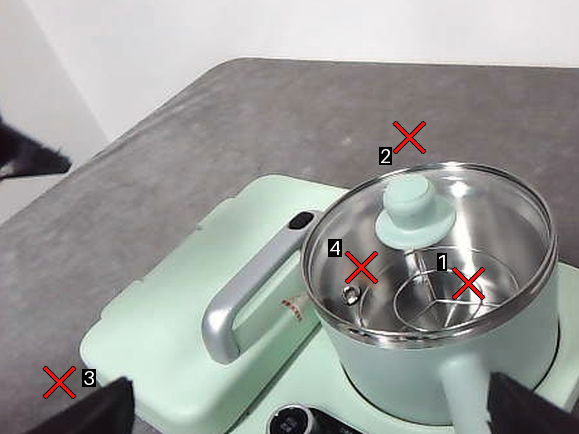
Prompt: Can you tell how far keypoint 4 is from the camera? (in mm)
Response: 378 mm.

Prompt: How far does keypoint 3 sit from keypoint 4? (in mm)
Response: 370 mm.

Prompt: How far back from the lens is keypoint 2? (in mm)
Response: 738 mm.

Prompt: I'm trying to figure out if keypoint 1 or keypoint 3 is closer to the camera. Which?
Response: Keypoint 1.

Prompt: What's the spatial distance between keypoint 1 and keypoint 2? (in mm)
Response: 409 mm.

